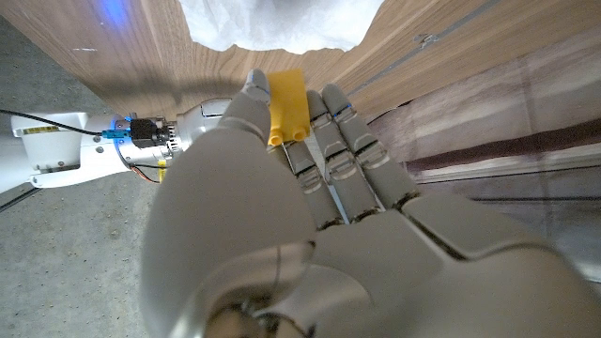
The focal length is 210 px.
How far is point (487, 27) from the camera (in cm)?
29.7
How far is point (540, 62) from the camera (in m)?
0.39
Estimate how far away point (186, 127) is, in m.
0.32
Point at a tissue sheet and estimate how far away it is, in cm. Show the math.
Pixel: (283, 23)
Edges: (188, 27), (369, 27)
Apparent span = 369 - 188 = 181 px
Real span ≈ 19.4 cm
Distance from the camera = focal length × real span / apparent span = 210 × 19.4 / 181 = 22.5 cm
